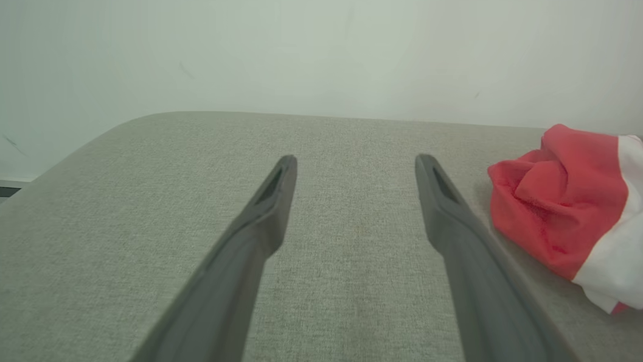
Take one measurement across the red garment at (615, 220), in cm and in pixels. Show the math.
True size ≈ 12.5 cm
Opposite edges: (615, 136), (615, 309)
Size in the image = 309 - 136 = 173 px
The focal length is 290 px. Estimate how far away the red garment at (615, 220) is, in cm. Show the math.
Distance = focal length × true size / size in the image = 290 × 12.5 / 173 = 21.0 cm
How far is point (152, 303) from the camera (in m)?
0.188
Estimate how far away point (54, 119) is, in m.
0.616
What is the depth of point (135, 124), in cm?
41.8
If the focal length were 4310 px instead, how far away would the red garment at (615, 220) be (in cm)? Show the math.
Distance = focal length × true size / size in the image = 4310 × 12.5 / 173 = 311.4 cm
